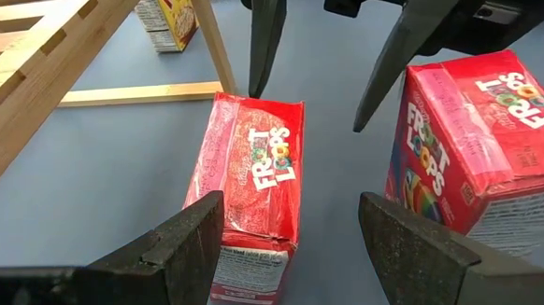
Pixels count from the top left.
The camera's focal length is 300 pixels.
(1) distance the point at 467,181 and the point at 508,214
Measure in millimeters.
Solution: ~23 millimetres.
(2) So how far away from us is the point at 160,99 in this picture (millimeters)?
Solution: ~325 millimetres.
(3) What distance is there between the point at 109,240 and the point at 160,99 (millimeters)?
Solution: ~157 millimetres.
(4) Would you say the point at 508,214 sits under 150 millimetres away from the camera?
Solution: Yes.
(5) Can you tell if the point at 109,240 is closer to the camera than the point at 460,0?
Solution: No.
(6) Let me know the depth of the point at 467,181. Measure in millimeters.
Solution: ~110 millimetres.
